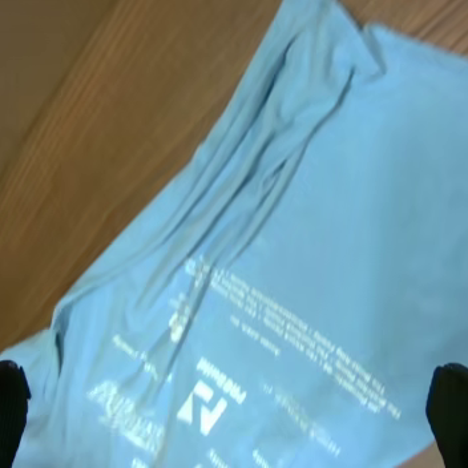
Prompt: find the forward offset of the fabric at (398, 228) from the fingertips along the approach axis
Response: The fabric at (398, 228): 238 millimeters.

Prompt: Give the horizontal offset in the image from the fingertips to the fabric at (398, 228).
Response: 133 millimeters right to line up with the fabric at (398, 228).

